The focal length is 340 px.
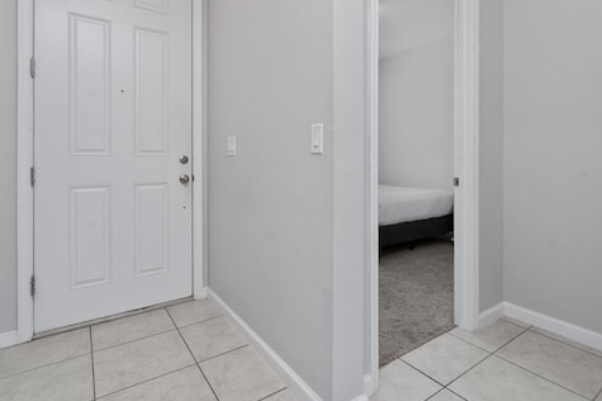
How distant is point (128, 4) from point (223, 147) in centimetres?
107

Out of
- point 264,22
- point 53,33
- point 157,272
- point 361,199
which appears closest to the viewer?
point 361,199

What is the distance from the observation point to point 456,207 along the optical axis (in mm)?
1962

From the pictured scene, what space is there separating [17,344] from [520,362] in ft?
8.54

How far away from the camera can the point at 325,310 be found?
1.29 metres

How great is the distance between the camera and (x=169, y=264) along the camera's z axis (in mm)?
2423

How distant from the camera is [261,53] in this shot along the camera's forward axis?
5.49 feet

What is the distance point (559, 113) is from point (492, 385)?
146cm

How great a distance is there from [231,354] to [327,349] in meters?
0.73

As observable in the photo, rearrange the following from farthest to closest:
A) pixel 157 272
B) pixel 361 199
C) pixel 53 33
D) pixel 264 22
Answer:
pixel 157 272, pixel 53 33, pixel 264 22, pixel 361 199

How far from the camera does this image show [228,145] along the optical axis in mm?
2101

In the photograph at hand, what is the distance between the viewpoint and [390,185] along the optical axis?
5088mm

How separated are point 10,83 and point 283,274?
1.77 metres

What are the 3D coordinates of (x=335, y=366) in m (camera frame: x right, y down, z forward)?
(0.13, 0.60, 1.27)

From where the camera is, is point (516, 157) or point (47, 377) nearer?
point (47, 377)

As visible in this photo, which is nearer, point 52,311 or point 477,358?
point 477,358

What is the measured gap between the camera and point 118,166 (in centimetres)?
220

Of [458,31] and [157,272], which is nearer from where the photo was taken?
[458,31]

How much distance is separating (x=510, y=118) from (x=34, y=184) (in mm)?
2800

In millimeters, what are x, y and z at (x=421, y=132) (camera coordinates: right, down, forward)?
(1732, -978, 4672)

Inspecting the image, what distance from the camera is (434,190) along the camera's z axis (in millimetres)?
4044

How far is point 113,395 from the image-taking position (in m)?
1.54

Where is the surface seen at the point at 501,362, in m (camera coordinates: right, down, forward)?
(0.99, 0.79, 1.65)
